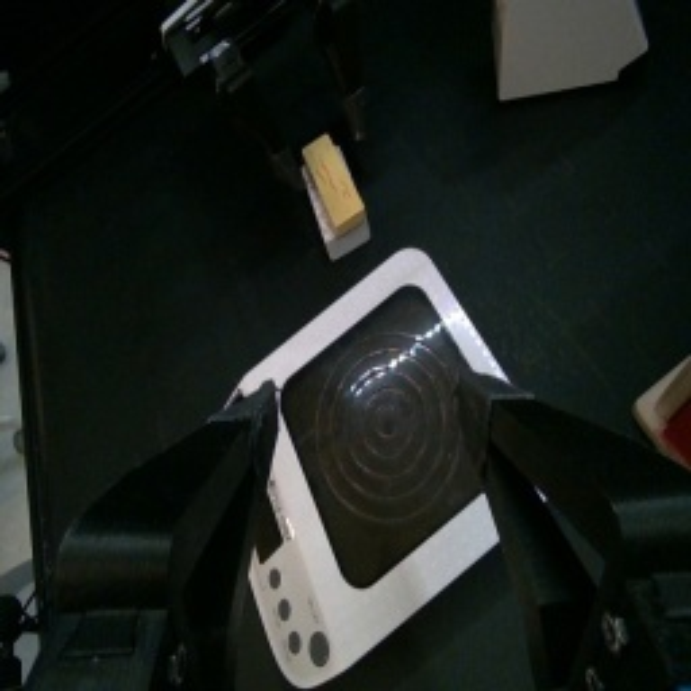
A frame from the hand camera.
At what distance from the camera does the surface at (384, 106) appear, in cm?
The surface at (384, 106) sits about 43.1 cm away.
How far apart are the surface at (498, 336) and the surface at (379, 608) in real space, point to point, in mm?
The distance is about 167 mm.
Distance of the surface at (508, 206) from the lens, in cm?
It's 35.1 cm away.
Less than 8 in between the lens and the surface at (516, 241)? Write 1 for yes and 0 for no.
0
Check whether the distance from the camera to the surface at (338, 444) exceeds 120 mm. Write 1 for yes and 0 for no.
1
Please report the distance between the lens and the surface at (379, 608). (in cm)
Somewhere near 25.6 cm.
